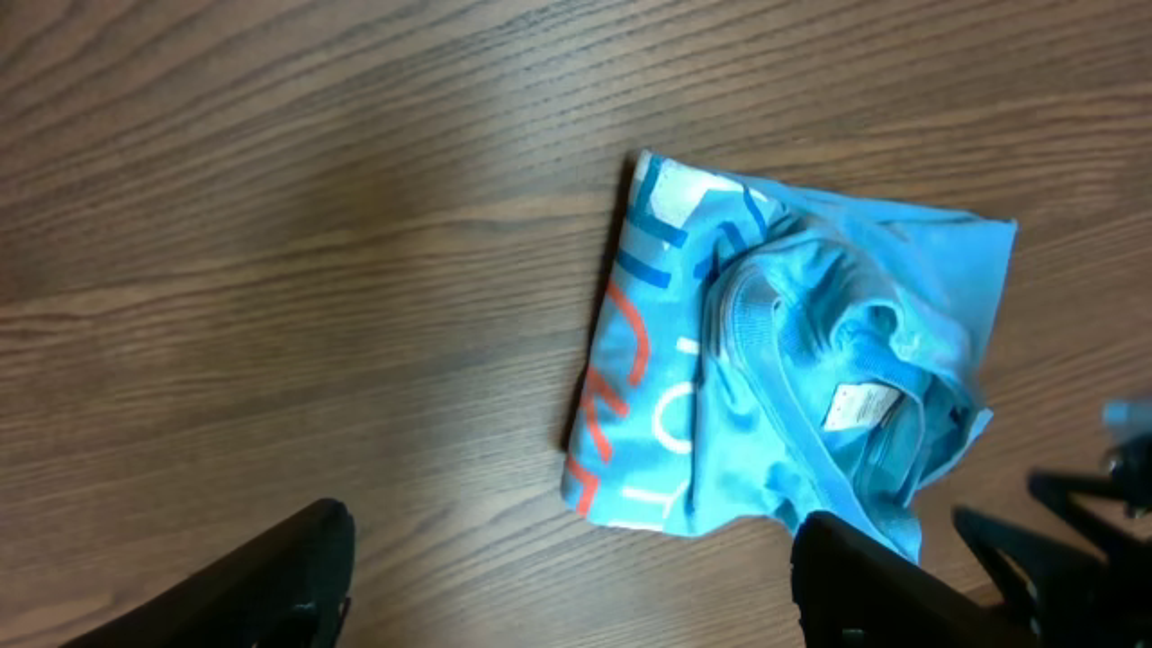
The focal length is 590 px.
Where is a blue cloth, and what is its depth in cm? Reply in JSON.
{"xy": [782, 404], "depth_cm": 28.4}
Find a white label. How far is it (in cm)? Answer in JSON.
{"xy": [861, 402], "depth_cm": 30.5}
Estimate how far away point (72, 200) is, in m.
0.256
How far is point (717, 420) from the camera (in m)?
0.282
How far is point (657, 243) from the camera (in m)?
0.262
